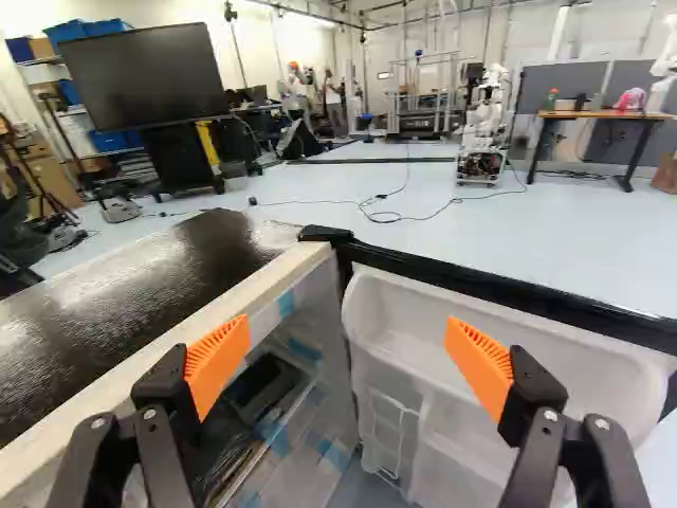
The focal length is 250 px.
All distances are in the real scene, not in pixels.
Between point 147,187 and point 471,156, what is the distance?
450.5cm

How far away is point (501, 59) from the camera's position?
19.737 ft

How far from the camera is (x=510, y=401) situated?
112mm

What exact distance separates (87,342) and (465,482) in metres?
0.66

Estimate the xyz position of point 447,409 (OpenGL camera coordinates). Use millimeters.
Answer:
(165, -242, -421)

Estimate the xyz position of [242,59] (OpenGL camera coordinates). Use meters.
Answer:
(-2.294, 4.414, -5.365)

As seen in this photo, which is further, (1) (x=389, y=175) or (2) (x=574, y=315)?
(1) (x=389, y=175)

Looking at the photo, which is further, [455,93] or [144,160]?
[455,93]

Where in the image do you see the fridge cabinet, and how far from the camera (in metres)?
(127, 285), 0.377 metres

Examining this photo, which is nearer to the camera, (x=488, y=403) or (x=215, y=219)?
(x=488, y=403)

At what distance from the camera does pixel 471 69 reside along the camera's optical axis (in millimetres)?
5957

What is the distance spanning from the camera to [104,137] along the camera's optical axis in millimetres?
3278

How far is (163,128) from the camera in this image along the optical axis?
3.17 metres

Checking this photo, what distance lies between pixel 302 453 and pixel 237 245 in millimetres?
638

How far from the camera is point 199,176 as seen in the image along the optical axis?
361.1 centimetres

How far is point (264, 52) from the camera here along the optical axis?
18.520ft

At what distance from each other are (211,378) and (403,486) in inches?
32.82

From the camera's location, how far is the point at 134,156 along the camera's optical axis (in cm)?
368.3
